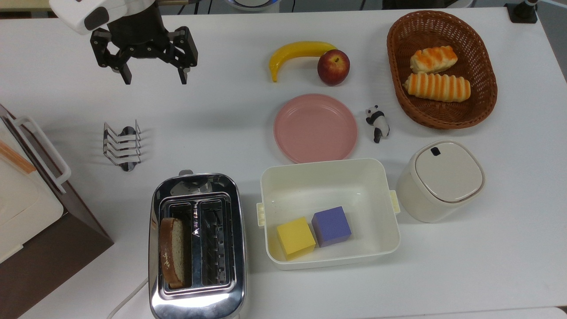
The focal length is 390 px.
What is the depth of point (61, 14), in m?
0.471
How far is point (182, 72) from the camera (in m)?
0.642
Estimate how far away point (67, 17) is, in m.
0.467
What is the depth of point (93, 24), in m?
0.481
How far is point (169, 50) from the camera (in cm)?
62.0
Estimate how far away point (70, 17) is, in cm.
46.5
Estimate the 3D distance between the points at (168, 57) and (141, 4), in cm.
11.2
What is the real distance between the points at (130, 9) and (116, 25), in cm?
4.1
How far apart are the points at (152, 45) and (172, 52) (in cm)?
3.8
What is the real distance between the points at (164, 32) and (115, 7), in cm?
9.9
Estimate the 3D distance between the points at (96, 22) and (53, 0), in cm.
5.6
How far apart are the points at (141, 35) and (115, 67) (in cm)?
11.0
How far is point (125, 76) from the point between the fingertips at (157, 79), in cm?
5.1
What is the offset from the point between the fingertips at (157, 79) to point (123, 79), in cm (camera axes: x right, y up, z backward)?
-4.9, -0.4, 1.7
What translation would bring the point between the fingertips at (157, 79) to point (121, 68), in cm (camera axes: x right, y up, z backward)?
-4.6, 1.1, 3.6
